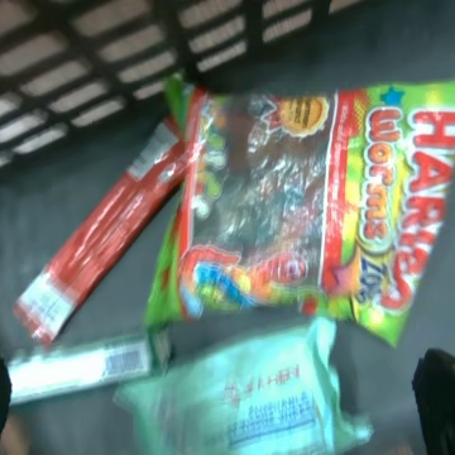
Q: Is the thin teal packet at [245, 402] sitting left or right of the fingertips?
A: right
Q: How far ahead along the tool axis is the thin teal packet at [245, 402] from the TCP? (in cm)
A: 8.5
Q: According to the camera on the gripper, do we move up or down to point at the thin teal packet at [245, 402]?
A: down
